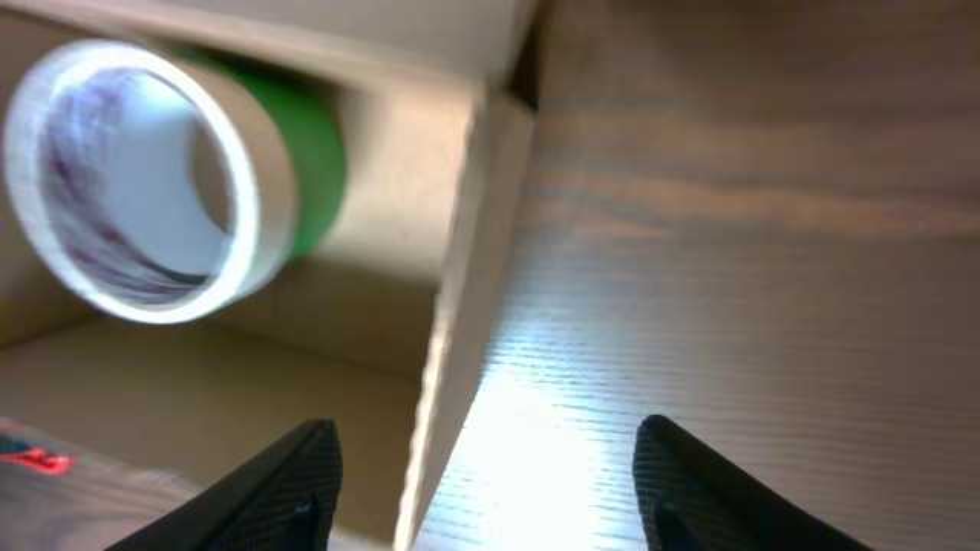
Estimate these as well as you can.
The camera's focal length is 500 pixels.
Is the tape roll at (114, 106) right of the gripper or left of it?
Left.
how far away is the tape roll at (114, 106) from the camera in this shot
18.4 cm.
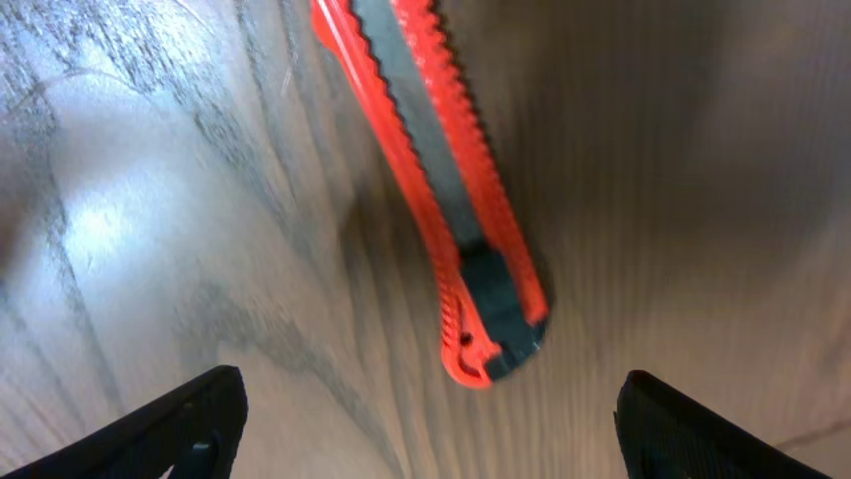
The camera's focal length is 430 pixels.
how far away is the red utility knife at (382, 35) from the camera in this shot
9.8 cm.
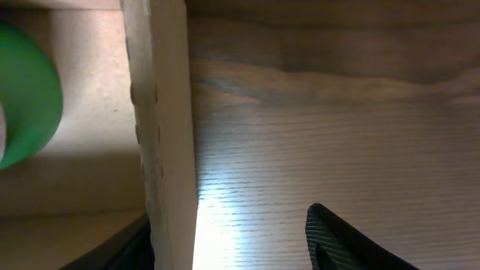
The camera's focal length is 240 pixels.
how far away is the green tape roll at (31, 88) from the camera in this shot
11.5 cm.
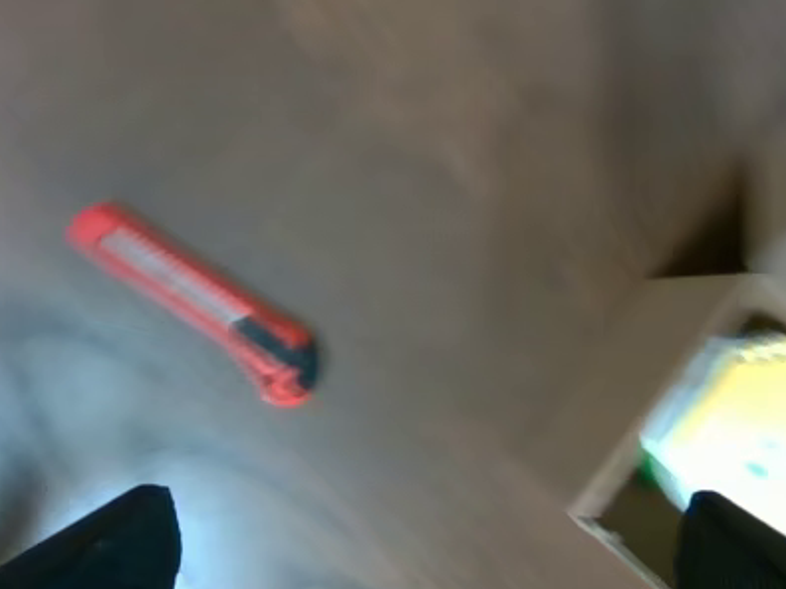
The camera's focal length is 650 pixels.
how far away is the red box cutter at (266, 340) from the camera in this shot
34.5 cm.
